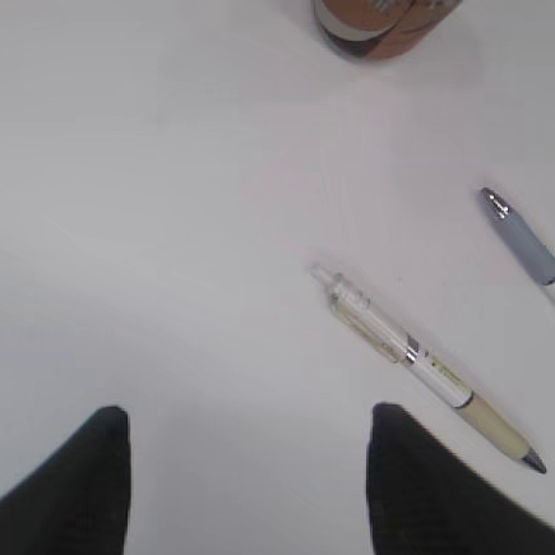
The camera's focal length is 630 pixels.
### What's the remaining forward stroke to the beige-grip pen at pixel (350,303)? Answer in a sentence.
Along the gripper's pointing direction, the beige-grip pen lies ahead of the fingertips by 165 mm.

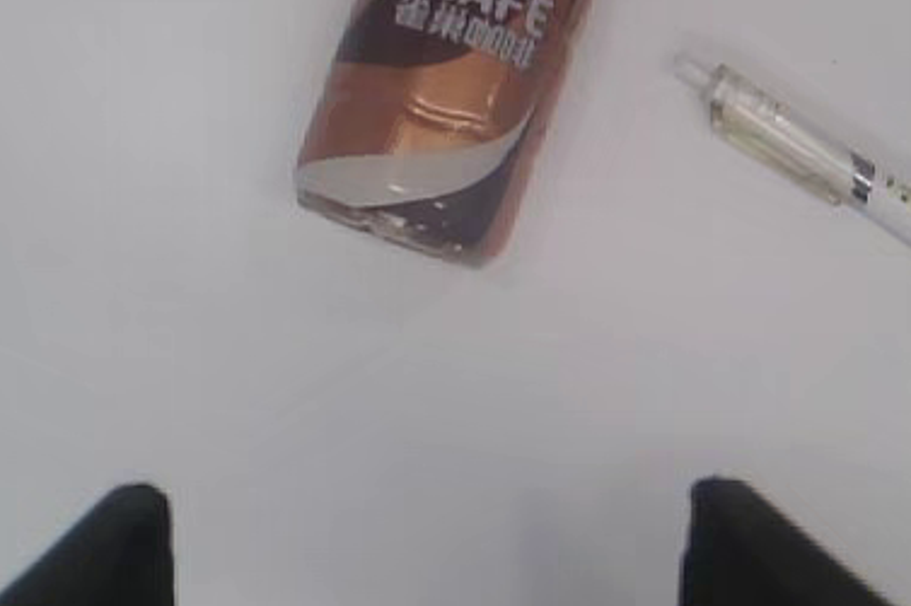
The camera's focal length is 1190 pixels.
### What's the remaining forward stroke to the bottle? Answer in a sentence.
Along the gripper's pointing direction, the bottle lies ahead of the fingertips by 184 mm.

